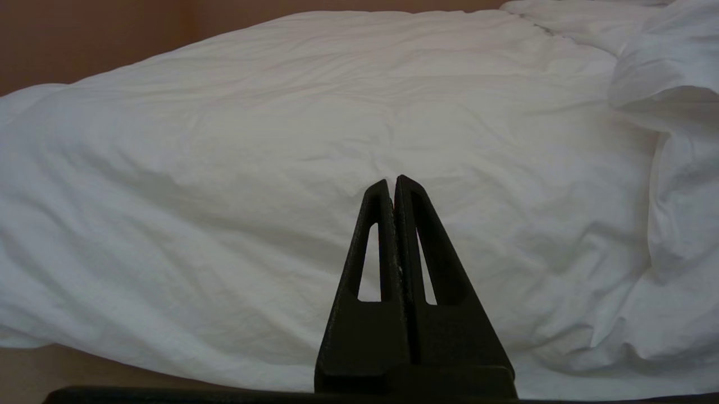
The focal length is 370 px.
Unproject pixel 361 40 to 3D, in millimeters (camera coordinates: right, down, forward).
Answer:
(-6, -473, 1039)

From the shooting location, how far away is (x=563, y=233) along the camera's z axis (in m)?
0.412

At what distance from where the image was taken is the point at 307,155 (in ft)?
1.560

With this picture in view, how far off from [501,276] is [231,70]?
68.5 cm

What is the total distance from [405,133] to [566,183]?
201mm

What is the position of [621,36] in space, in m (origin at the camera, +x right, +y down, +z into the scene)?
(0.584, -0.384, 0.825)

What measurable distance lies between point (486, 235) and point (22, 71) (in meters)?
1.888

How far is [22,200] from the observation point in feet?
1.638

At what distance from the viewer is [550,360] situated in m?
0.421

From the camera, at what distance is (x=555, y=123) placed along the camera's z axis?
0.484 m

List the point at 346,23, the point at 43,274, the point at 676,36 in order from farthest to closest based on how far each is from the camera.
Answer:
1. the point at 346,23
2. the point at 43,274
3. the point at 676,36

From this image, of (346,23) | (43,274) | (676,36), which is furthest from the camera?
(346,23)

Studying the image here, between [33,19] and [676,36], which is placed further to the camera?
[33,19]

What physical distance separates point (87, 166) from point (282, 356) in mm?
377

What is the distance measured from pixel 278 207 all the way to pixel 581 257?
36.3 cm

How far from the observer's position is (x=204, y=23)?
8.265 feet

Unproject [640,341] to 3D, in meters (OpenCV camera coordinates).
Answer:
(0.314, 0.155, 0.413)

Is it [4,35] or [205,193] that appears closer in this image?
[205,193]

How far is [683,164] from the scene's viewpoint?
0.381m

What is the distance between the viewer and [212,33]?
8.307 feet

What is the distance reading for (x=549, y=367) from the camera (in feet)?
1.390

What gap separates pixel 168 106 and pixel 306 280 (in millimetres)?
363

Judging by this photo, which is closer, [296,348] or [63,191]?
[296,348]
